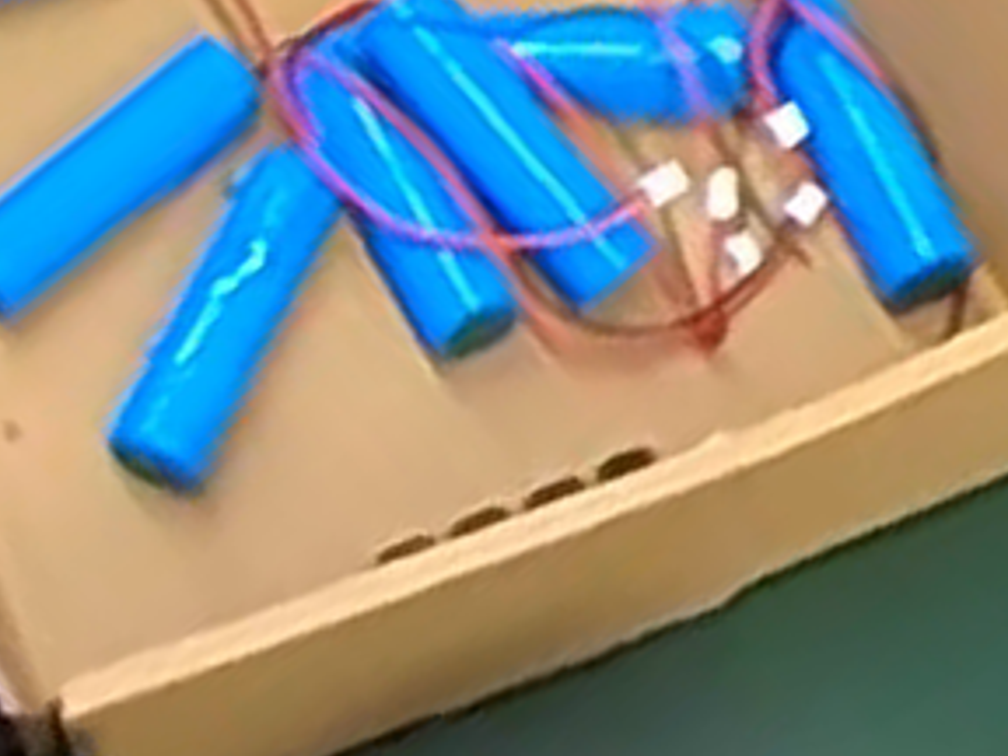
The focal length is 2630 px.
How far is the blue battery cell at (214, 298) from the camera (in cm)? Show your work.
Endpoints: (305, 160), (143, 480)
Real size: about 6.5 cm
Size in the image = sqrt((305 - 143)^2 + (480 - 160)^2) = 359 px
Distance from the camera = focal length * real size / size in the image = 2630 * 6.5 / 359 = 47.6 cm
